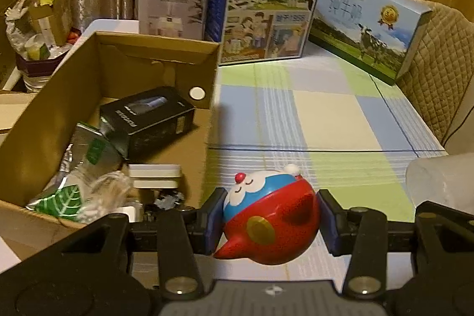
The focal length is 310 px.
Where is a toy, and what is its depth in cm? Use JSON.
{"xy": [271, 208], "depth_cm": 11.8}
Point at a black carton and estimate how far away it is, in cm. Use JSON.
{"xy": [140, 123], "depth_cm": 39.1}
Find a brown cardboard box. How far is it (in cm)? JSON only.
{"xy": [110, 65], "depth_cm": 46.4}
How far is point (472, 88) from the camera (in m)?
1.02
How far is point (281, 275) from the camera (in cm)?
32.9
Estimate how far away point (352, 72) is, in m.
0.77
